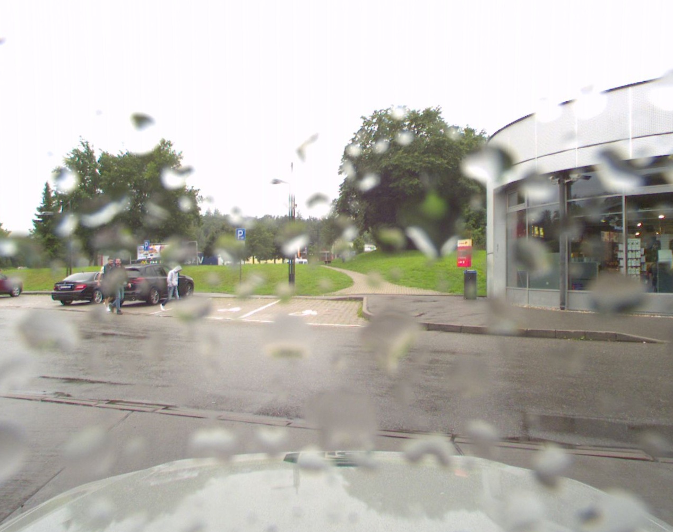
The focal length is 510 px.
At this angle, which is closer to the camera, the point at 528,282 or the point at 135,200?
the point at 528,282

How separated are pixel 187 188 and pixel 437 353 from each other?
51.9 m

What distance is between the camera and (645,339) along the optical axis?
949cm

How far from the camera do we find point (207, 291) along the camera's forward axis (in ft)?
84.2

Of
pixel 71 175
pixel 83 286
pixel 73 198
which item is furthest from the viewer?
pixel 71 175

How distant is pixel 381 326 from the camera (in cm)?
1212

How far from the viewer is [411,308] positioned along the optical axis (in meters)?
14.7

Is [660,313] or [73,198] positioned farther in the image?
[73,198]

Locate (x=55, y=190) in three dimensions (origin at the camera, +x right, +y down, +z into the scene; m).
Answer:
(-29.02, -7.68, 51.95)

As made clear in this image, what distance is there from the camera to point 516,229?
669 inches

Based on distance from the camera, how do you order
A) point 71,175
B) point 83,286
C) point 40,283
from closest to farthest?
point 83,286
point 40,283
point 71,175

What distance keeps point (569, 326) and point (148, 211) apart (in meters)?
46.1

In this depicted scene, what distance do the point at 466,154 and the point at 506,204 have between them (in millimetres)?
26678

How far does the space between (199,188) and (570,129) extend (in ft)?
152

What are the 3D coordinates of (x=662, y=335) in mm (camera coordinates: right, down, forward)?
(5985, 1264, 9717)

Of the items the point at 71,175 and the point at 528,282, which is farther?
the point at 71,175

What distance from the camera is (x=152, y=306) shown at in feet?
63.8

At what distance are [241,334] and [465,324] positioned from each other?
4.77 m

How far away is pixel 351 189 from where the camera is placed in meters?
46.7

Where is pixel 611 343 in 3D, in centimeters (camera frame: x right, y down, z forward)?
(486, 134, 934)

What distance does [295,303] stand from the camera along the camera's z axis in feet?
62.3

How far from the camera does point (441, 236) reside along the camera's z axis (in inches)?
1671

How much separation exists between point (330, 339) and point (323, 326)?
2169 millimetres
